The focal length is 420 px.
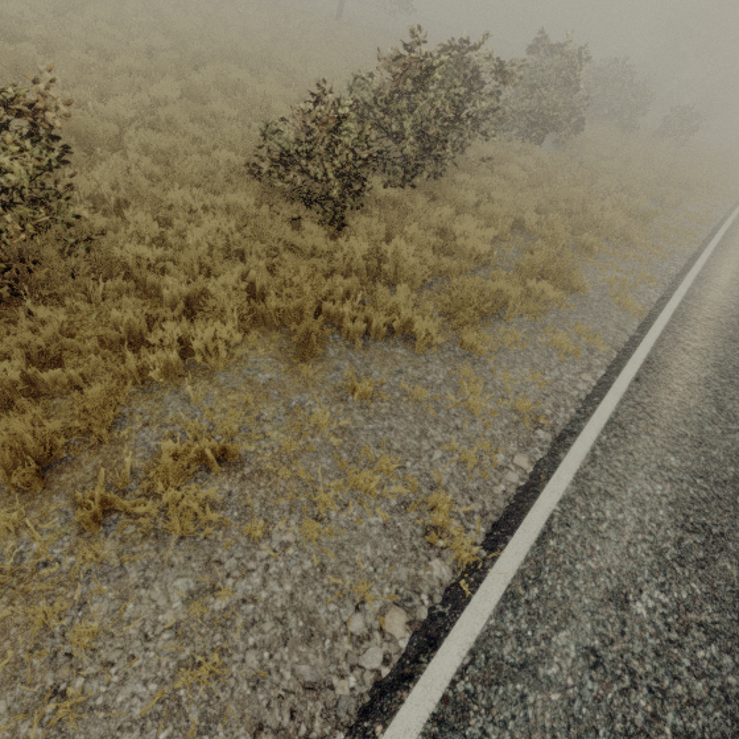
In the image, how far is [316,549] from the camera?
11.9 feet

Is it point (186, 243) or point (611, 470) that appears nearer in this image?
point (611, 470)

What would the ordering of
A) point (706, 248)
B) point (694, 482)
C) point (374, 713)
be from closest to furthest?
point (374, 713) < point (694, 482) < point (706, 248)

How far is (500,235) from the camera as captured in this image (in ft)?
31.1

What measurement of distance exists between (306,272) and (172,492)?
3165mm

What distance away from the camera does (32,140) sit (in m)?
4.66

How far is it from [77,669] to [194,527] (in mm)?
1056

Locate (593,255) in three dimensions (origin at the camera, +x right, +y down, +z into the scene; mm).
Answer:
(5277, -2725, 9938)

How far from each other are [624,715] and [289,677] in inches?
95.6

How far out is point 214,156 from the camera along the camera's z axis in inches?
305

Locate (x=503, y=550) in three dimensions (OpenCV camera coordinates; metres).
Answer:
(1.21, 1.63, 3.92)

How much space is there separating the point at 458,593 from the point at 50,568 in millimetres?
3080

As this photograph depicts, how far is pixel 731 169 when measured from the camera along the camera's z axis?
27.9 metres

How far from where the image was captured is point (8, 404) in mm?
3910

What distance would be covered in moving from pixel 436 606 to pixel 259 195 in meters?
6.52

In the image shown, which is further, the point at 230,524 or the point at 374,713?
the point at 230,524

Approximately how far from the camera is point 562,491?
456 centimetres

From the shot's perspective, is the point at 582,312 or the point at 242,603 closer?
the point at 242,603

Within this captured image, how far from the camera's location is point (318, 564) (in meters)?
3.46

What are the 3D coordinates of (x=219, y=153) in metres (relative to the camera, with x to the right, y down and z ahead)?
(-2.81, -4.06, 7.70)

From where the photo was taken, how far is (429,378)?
18.0 ft

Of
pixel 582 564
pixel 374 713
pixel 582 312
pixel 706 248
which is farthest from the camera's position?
pixel 706 248
